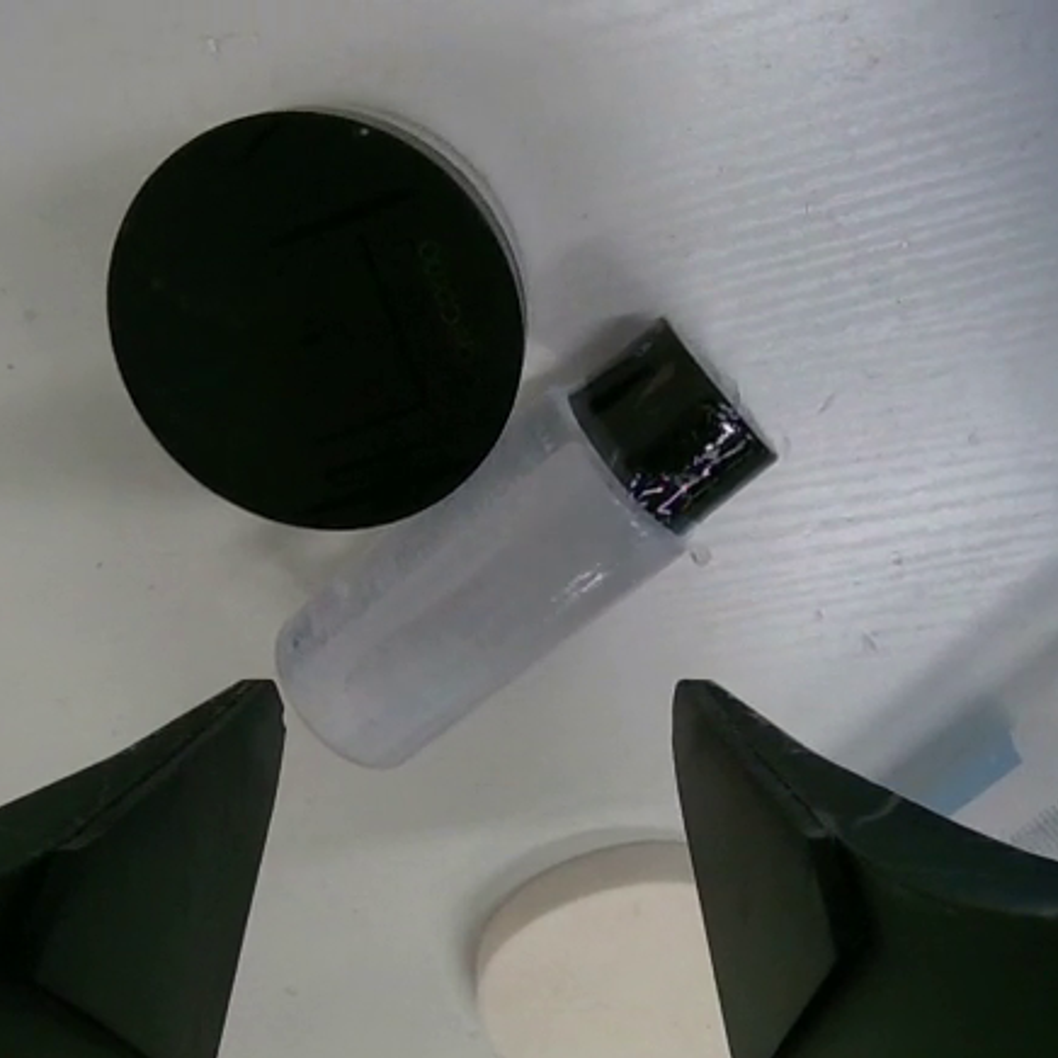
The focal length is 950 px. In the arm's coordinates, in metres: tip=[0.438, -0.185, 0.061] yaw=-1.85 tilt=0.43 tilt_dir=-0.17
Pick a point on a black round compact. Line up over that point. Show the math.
Black round compact: pixel (319, 309)
Going straight down, the gripper lands at: (475, 658)
Error right in the image ≈ -0.021 m
Error up in the image ≈ 0.056 m
Image right, in the arm's axes = (cos(yaw), sin(yaw)) = (cos(-1.85), sin(-1.85)) = (-0.276, -0.961)
Image up, in the arm's axes = (-sin(yaw), cos(yaw)) = (0.961, -0.276)
Move = error right · image right + error up · image up = -0.021 · (-0.276, -0.961) + 0.056 · (0.961, -0.276) = (0.060, 0.005) m
Target = tip + move = (0.438, -0.185) + (0.060, 0.005) = (0.498, -0.180) m
Length of the move = √(0.060² + 0.005²) = 0.060 m
Lined up to begin with (within 0.02 m)? 0.060 ≥ 0.02, so no
